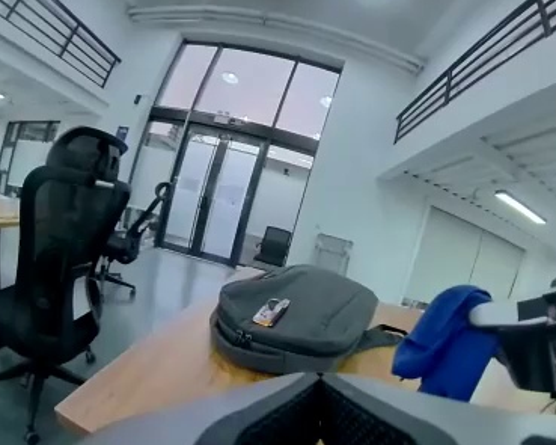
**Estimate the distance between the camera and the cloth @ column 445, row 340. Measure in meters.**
0.17m

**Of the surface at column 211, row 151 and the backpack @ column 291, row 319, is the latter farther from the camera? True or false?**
False

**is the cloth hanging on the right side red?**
no, it's blue

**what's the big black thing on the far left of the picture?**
it's an office chair with a headrest and wheels.

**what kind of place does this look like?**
it looks like a bright office with high ceilings and white walls.

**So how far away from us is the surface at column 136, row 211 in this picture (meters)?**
4.59m

